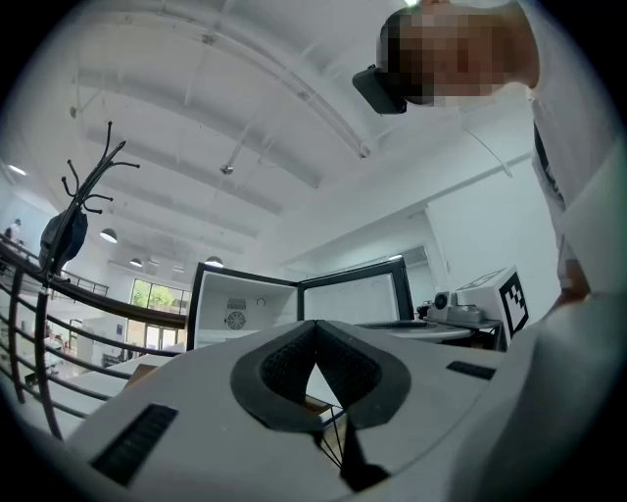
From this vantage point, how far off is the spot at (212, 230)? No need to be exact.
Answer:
About 459 centimeters.
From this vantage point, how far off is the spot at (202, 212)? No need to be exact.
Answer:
About 389 centimeters.
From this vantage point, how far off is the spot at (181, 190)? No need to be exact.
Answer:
About 309 centimeters.
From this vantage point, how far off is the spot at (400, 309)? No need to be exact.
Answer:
About 47 centimeters.
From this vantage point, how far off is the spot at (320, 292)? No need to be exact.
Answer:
About 72 centimeters.
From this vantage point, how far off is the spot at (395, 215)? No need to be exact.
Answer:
About 234 centimeters.
